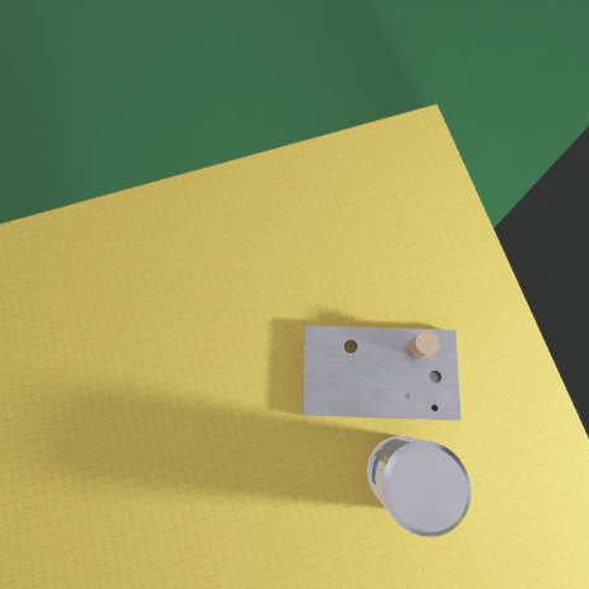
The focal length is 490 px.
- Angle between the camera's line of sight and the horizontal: 76 degrees
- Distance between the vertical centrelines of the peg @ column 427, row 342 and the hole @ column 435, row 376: 3 centimeters
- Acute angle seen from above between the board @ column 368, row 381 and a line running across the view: 2 degrees
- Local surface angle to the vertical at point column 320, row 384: 90 degrees
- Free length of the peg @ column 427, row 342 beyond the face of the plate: 3 centimeters
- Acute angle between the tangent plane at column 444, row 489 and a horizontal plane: 0 degrees
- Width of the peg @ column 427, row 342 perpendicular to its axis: 2 centimeters
